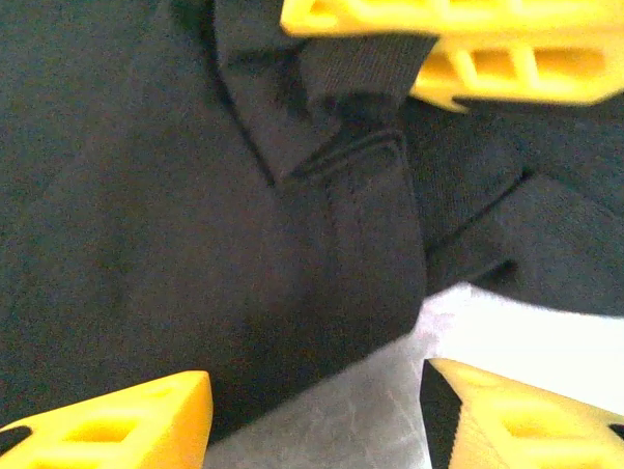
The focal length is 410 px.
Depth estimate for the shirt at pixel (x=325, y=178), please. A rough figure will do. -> Somewhere near 5 in.
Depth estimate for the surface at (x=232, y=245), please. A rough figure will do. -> Somewhere near 5 in.
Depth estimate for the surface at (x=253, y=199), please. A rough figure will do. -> Somewhere near 5 in.
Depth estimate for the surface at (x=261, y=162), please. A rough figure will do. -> Somewhere near 5 in.
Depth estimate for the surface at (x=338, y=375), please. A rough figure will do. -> Somewhere near 5 in.
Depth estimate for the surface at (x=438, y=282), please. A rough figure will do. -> Somewhere near 5 in.
